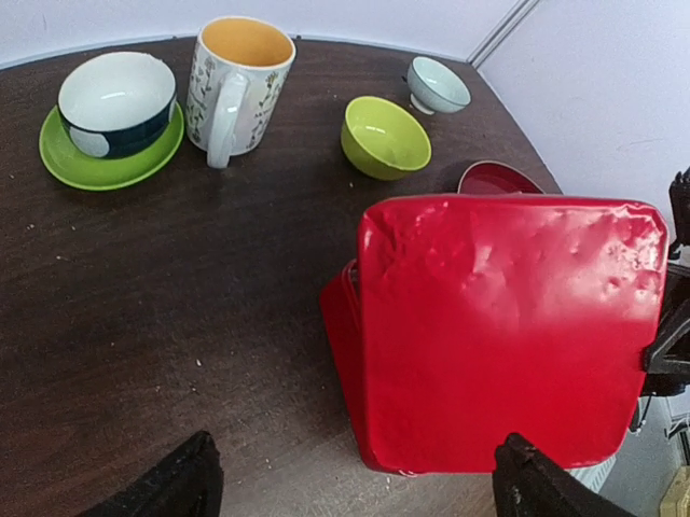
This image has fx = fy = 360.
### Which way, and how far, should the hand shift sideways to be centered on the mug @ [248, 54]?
10.7 cm left

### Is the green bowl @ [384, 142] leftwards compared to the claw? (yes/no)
no

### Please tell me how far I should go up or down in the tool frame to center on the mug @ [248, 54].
15.3 cm up

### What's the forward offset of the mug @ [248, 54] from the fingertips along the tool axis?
29.4 cm

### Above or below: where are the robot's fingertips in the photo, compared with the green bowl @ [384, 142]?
below

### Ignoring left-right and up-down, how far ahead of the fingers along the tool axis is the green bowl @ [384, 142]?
40.7 cm

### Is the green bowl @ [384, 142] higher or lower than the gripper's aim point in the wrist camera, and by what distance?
5.2 cm up

